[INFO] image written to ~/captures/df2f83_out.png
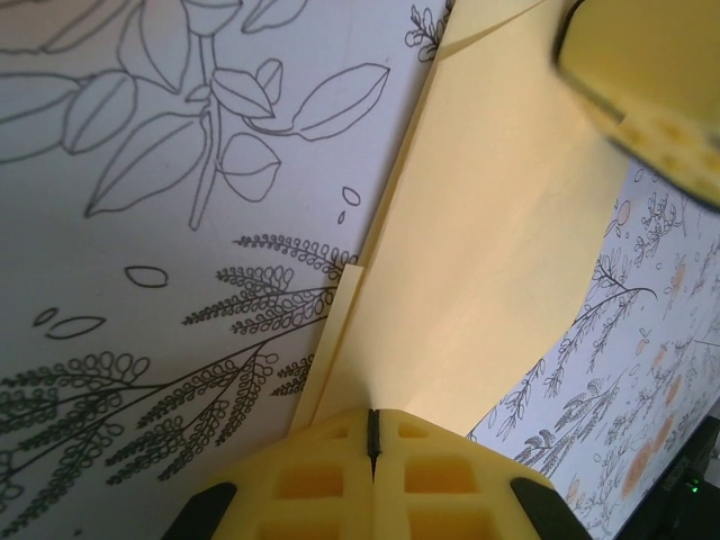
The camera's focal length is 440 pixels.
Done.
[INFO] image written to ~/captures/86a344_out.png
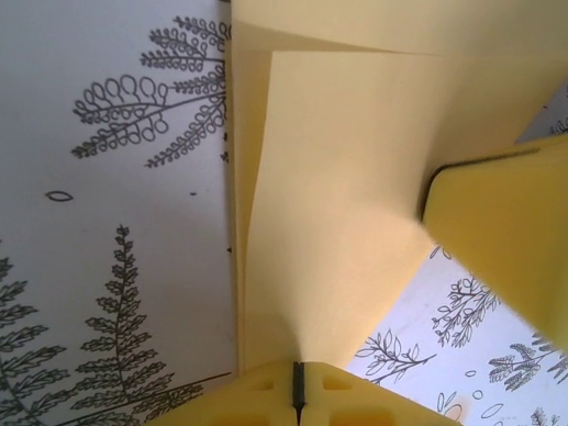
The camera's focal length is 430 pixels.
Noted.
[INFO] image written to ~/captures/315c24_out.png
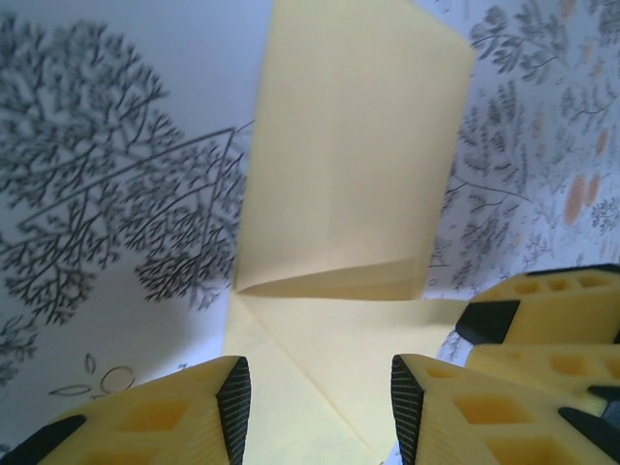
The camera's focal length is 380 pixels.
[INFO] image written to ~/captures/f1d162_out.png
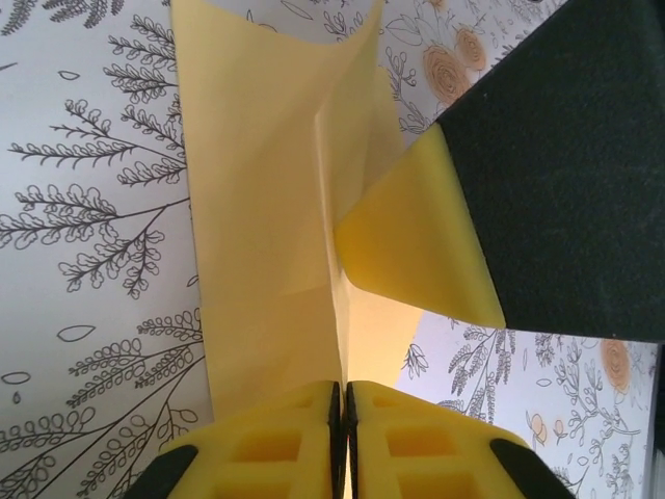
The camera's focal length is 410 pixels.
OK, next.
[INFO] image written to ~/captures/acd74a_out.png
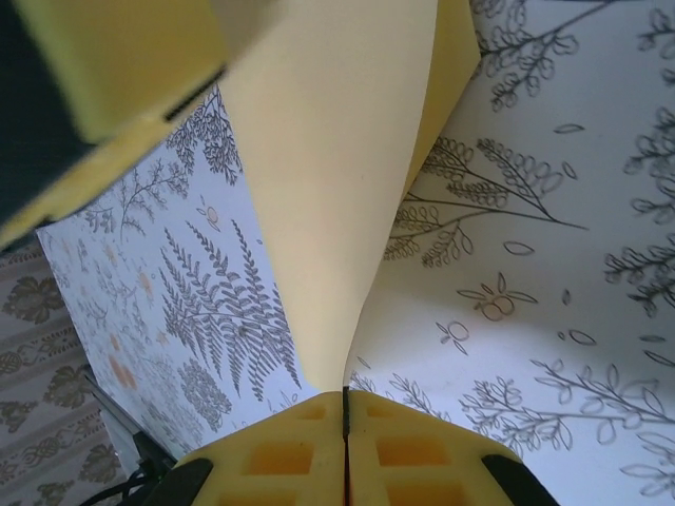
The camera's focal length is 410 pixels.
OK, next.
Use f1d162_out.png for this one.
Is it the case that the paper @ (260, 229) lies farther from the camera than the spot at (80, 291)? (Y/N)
Y
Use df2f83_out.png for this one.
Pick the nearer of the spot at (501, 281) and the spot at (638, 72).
spot at (638, 72)
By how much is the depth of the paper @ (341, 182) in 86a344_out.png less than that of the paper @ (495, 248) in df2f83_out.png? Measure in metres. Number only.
0.023
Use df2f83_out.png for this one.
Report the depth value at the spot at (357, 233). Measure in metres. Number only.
0.079
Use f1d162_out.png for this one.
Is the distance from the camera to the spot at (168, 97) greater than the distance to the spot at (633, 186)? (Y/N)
Y
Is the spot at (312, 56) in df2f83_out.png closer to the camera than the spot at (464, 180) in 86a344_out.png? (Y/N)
Y
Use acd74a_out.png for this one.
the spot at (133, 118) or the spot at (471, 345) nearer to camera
spot at (133, 118)
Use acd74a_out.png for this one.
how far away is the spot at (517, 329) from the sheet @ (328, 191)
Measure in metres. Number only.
0.064
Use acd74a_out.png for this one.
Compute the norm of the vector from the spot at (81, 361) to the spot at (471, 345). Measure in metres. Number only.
0.671
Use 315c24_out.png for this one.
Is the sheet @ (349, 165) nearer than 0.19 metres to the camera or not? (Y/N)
Y
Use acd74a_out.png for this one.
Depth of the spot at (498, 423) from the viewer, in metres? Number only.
0.113
